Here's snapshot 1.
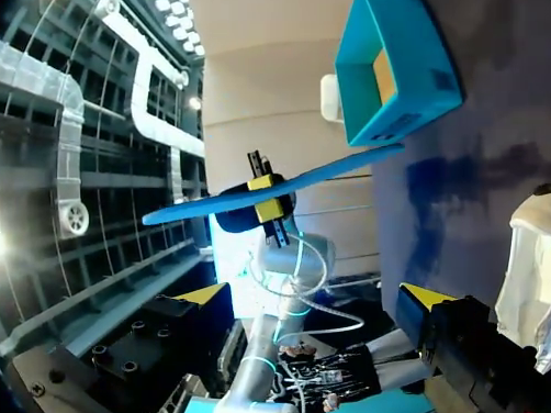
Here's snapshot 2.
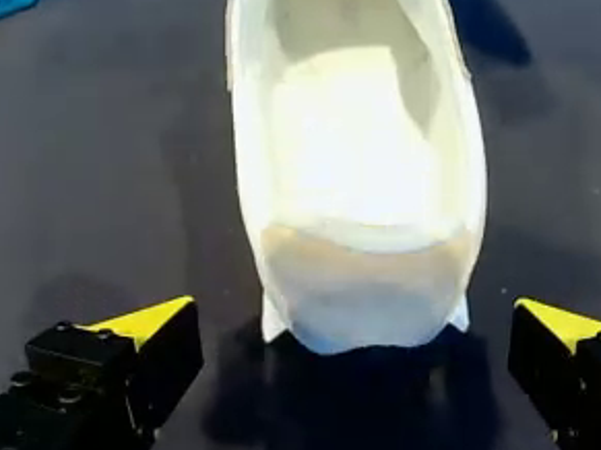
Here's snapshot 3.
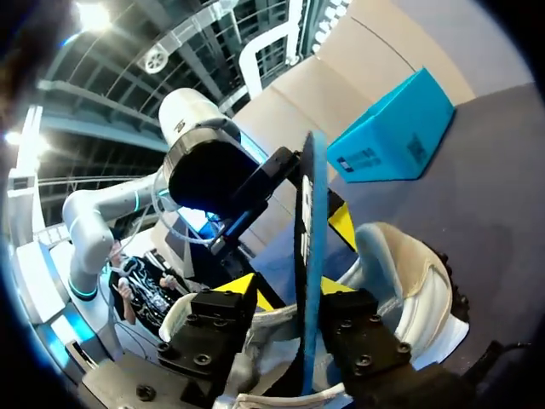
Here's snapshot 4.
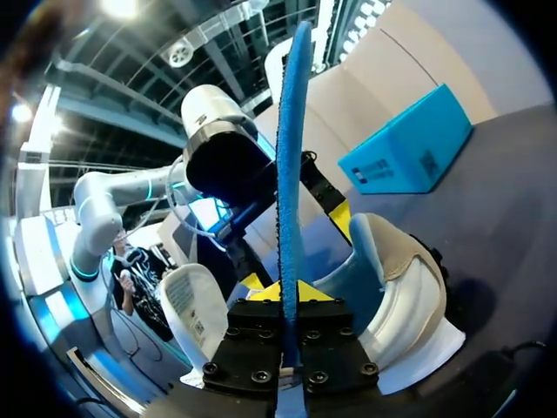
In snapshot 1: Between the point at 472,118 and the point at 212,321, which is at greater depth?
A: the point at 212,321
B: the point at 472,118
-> B
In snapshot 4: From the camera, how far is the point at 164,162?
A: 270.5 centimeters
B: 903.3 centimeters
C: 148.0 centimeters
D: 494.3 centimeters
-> D
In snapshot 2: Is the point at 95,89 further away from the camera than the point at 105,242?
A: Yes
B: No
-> A
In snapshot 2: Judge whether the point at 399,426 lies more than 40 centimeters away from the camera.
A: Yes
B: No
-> B
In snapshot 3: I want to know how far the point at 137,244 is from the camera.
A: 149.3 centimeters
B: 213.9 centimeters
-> B
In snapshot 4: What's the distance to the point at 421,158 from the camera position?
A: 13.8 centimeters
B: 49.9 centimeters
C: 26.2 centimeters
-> C
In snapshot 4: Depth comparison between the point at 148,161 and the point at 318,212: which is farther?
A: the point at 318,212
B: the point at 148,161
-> B
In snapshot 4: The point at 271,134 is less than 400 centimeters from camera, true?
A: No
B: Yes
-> B
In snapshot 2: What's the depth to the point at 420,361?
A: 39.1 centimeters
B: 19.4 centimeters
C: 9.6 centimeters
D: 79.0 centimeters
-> B
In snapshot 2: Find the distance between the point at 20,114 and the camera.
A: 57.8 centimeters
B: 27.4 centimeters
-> B
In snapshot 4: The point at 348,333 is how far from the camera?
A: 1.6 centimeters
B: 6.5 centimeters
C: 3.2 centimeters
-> B
